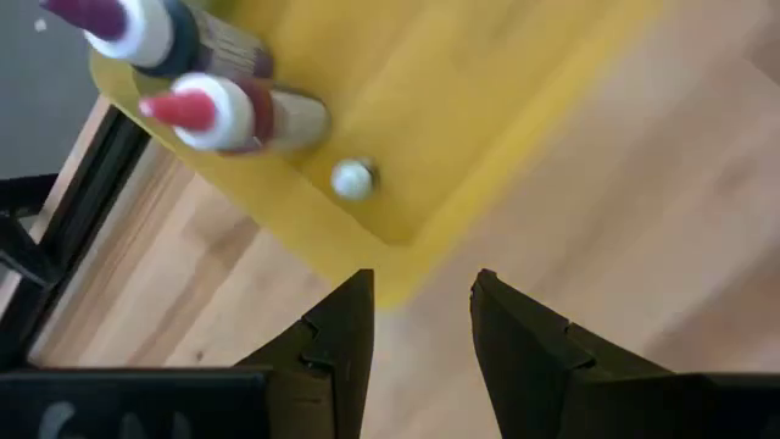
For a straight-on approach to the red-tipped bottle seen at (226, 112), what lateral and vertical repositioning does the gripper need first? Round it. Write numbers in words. left: seven centimetres and up: four centimetres
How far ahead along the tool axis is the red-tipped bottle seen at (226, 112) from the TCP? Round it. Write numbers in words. five centimetres
